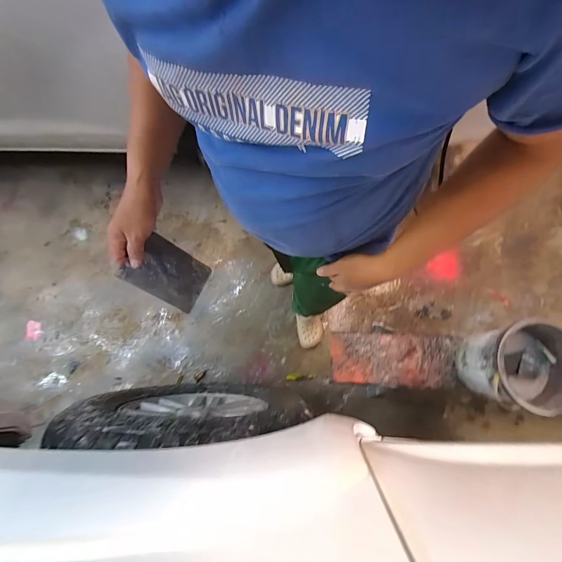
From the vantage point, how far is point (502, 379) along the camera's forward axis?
722mm

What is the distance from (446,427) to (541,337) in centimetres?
68.7

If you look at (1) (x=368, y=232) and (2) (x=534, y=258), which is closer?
(1) (x=368, y=232)

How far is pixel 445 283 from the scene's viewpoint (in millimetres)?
1443

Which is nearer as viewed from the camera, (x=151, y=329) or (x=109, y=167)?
(x=151, y=329)

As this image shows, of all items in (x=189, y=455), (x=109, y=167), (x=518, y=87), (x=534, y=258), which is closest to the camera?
(x=518, y=87)

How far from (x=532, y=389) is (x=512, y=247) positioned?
89.8cm

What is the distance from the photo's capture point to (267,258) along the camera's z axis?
1475mm

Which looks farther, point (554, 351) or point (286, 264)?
point (554, 351)

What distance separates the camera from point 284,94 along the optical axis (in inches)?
9.21

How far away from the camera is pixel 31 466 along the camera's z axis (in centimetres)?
41.1

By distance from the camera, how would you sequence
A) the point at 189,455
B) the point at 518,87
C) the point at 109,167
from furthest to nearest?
the point at 109,167, the point at 189,455, the point at 518,87

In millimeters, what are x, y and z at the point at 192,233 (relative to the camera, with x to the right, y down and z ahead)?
(-434, -232, 1514)

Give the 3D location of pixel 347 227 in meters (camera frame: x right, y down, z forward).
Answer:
(0.092, -0.071, 0.403)

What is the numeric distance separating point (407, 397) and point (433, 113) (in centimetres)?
138.6

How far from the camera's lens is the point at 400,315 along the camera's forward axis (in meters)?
1.415

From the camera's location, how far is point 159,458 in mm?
467

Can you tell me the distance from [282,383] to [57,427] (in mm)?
821

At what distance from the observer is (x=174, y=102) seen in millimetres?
304

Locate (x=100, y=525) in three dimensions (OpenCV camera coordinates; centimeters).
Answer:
(-22.8, 31.1, 37.4)

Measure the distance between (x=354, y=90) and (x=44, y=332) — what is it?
1.773 metres

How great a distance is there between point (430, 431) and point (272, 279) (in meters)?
0.977

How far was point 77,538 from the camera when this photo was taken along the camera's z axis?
0.352 metres
